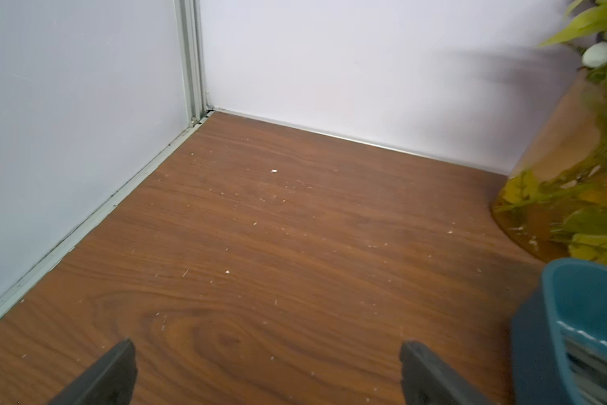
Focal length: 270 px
<question>How far must I translate sideways so my jaws align with the dark teal storage box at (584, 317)?
1: 278 millimetres right 2: 278 millimetres left</question>
<answer>1: 278 millimetres right</answer>
<question>find the forward offset of the dark teal storage box from the fingertips along the gripper's pointing direction
1: 101 millimetres 2: 212 millimetres 3: 23 millimetres 4: 48 millimetres</question>
<answer>1: 101 millimetres</answer>
